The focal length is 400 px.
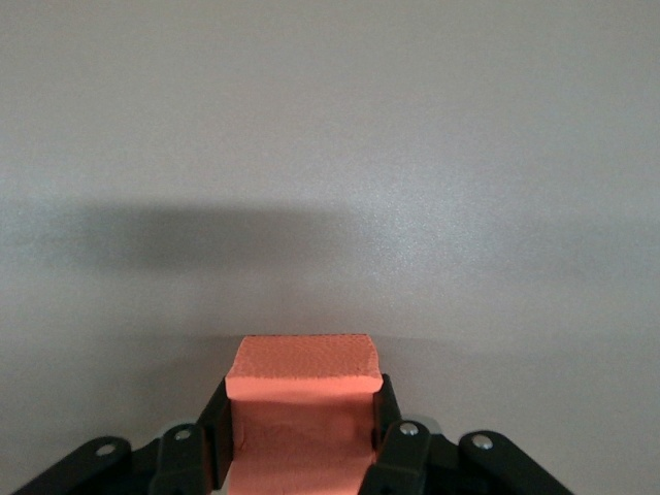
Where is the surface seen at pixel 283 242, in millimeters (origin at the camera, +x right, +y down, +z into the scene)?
(-24, -3, 193)

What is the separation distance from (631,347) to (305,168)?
0.626ft

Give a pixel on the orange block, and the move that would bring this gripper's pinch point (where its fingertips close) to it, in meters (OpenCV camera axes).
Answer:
[302, 365], offset (0.000, -0.017, -0.017)

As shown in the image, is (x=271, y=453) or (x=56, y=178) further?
(x=56, y=178)

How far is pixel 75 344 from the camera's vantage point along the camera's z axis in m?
0.190

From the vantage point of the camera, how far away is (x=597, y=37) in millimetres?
196

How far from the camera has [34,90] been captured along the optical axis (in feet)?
0.601

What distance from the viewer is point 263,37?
0.614 ft

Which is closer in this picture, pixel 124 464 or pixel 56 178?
pixel 124 464

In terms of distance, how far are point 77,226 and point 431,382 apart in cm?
18.8

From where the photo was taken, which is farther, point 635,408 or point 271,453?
point 635,408

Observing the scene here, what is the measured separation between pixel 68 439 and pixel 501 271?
8.97 inches

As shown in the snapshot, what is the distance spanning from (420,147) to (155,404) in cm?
18.0

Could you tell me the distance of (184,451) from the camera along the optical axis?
10.6cm

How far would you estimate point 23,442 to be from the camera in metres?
0.190

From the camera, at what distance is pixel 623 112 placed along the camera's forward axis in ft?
0.651

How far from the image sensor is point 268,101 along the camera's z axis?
7.44 inches

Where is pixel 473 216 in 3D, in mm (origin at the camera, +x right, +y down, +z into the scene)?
(70, -16, 197)
